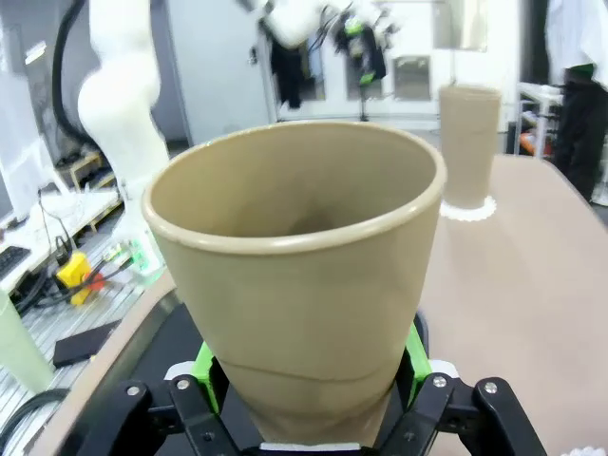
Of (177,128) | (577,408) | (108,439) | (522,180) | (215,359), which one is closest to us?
(108,439)

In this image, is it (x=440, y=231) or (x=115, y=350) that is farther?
(x=440, y=231)

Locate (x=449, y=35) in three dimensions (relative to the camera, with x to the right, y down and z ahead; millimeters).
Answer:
(1475, -2114, 2965)

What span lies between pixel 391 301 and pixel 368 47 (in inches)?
25.42

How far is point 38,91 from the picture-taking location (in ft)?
10.612

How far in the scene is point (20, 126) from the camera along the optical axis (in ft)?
2.735

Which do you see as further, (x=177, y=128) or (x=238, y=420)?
(x=177, y=128)

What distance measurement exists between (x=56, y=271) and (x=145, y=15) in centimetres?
51.0

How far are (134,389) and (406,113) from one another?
390.9 centimetres

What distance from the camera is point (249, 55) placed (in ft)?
11.342

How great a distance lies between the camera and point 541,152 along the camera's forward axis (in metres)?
2.135

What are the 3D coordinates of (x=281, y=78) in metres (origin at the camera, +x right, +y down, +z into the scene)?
(-0.302, -1.765, 3.539)

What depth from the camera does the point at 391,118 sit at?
11.836 ft

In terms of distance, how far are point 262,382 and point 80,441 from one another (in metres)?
0.239

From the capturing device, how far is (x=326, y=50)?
3389 mm

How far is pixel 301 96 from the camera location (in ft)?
12.234

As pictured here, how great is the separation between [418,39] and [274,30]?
10.348 feet

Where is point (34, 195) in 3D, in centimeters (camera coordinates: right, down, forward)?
(-70.4, -10.9, 68.1)

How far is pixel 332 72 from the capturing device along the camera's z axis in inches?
138.35

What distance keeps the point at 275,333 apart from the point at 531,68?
421.8 cm

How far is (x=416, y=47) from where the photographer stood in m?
3.127

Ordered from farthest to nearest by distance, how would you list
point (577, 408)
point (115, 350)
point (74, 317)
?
point (74, 317) → point (115, 350) → point (577, 408)
